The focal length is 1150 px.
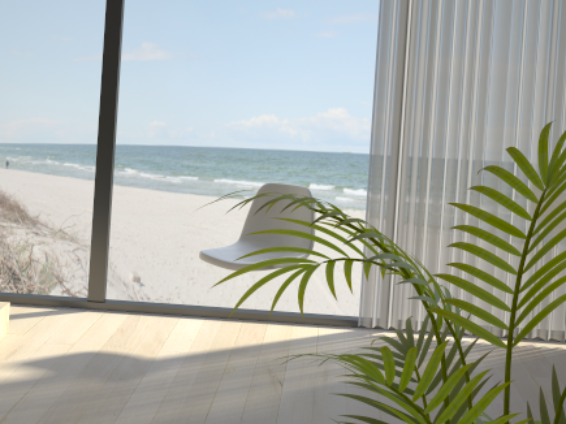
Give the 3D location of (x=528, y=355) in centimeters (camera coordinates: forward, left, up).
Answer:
(510, -107, -62)

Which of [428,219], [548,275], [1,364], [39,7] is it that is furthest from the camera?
[39,7]

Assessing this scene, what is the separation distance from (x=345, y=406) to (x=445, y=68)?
5.70 feet

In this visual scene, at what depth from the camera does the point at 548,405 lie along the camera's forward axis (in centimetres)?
435

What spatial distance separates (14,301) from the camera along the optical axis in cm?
549

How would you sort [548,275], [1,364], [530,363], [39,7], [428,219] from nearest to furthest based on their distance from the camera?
1. [548,275]
2. [1,364]
3. [530,363]
4. [428,219]
5. [39,7]

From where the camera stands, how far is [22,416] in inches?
151

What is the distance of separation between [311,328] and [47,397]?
5.28ft

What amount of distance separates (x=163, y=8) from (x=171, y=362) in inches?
445

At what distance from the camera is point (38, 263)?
15.5 metres

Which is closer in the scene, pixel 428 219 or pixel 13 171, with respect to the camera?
pixel 428 219

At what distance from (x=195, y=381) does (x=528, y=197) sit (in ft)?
10.0

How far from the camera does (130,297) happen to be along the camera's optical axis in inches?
623

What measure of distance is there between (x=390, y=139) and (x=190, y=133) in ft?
34.6

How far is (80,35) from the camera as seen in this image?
15227 mm

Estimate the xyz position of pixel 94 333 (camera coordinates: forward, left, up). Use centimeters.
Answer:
(503, 80, -51)

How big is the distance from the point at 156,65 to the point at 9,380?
11525mm

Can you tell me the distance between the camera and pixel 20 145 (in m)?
15.2

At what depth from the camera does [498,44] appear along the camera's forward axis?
516cm

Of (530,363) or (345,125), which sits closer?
(530,363)

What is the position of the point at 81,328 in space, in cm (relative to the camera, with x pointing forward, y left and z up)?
(510, 87, -50)

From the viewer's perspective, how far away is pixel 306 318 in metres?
5.43

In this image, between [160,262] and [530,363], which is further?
[160,262]
